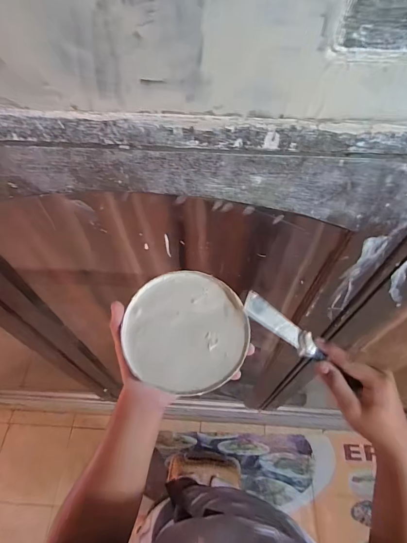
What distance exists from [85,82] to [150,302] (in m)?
0.241

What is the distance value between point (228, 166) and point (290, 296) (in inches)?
25.95

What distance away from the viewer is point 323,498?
5.562ft

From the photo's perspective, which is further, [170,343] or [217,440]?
[217,440]

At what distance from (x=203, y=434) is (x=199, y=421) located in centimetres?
7.8

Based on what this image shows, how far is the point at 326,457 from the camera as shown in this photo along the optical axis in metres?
1.774

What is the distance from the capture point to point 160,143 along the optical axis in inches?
13.26

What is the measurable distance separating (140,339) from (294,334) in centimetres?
19.7

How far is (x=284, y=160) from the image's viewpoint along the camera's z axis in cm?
35.3

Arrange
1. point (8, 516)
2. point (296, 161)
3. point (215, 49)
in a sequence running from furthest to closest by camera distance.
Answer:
point (8, 516), point (296, 161), point (215, 49)

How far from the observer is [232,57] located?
25.9 cm

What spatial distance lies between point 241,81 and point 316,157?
0.120 metres

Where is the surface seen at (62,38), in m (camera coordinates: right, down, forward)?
(-0.110, -0.183, 0.255)

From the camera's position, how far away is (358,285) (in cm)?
56.0

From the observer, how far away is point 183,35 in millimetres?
246

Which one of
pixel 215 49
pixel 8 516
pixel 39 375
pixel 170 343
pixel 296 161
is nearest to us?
pixel 215 49

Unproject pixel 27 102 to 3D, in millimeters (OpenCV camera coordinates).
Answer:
(-164, -157, 302)

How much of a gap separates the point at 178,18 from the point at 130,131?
0.113m

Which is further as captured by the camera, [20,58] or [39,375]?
[39,375]

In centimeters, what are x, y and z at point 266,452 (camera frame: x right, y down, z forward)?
(35.8, 103.3, 184.9)

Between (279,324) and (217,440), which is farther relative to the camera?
(217,440)

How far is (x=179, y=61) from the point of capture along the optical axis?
0.263m

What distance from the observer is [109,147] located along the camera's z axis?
350mm
